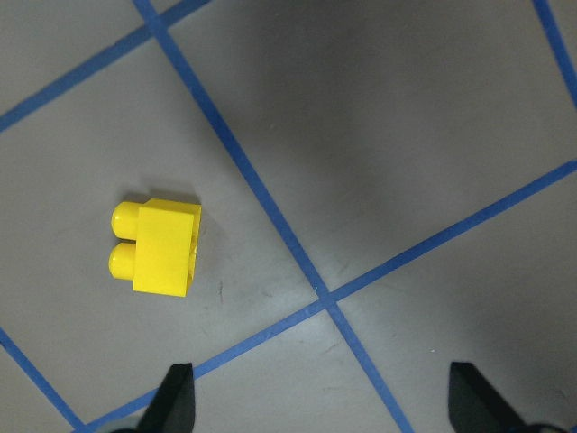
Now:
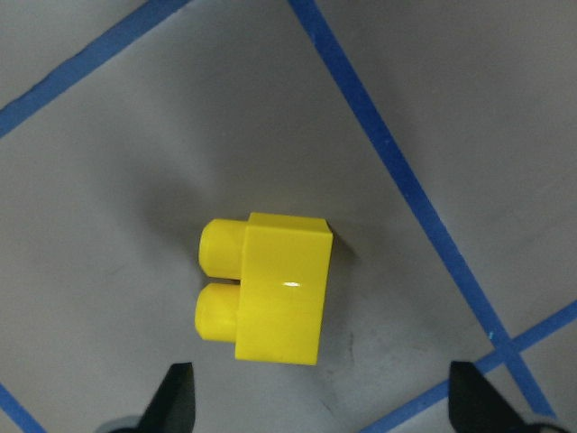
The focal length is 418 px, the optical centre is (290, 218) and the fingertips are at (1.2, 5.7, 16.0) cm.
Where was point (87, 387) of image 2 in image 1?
[38, 309]
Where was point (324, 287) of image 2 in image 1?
[189, 247]
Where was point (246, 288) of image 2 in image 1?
[139, 246]
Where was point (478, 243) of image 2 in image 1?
[304, 226]
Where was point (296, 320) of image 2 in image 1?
[171, 267]
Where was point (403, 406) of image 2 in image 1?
[257, 334]
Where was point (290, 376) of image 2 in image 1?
[178, 309]
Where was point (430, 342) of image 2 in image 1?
[274, 291]
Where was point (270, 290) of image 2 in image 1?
[154, 248]
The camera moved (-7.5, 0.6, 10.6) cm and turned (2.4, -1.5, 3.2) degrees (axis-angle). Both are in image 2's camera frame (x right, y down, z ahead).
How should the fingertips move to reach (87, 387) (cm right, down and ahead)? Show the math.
Match in image 1: (38, 309)
Lens distortion: small
With the camera's turn undone = (38, 309) rotated by (-2.4, 1.5, -3.2) degrees = (56, 340)
Disparity in y = 340 - 387 = -47 px
Pixels from centre = 340 - 218 = 122 px
Depth = (focal length * move down - pixels from centre * move ahead) / disparity = (418 * 0.6 - 122 * 10.6) / (-47) = (250.8 - 1293.2) / (-47) = -1042.4 / (-47) = 22.2 cm
Right of the camera = (x - centre x) * depth / focal length = (87 - 290) * 22.2 / 418 = -10.8 cm
Down from the camera = (y - centre y) * depth / focal length = (387 - 218) * 22.2 / 418 = 9.0 cm
Offset = (right, down, depth) - fingertips = (-10.8, 9.0, 22.2) - (1.2, 5.7, 16.0) = (-12.0, 3.3, 6.2) cm
Is that point where the fingertips would close? no
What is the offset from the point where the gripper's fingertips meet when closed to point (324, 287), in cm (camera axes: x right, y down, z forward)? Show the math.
Match in image 1: (189, 247)
Lens distortion: small
With the camera's turn undone = (189, 247) rotated by (-2.4, 1.5, -3.2) degrees = (202, 270)
Disparity in x = 202 - 324 = -122 px
Pixels from centre = 202 - 290 = -88 px
Depth = (focal length * move right - pixels from centre * move ahead) / disparity = (418 * (-7.5) - (-88) * 10.6) / (-122) = (-3135 - (-932.8)) / (-122) = -2202.2 / (-122) = 18.1 cm
Right of the camera = (x - centre x) * depth / focal length = (324 - 290) * 18.1 / 418 = 1.5 cm
Down from the camera = (y - centre y) * depth / focal length = (287 - 218) * 18.1 / 418 = 3.0 cm
Offset = (right, down, depth) - fingertips = (1.5, 3.0, 18.1) - (1.2, 5.7, 16.0) = (0.3, -2.7, 2.1) cm
Is that point where the fingertips would close? no
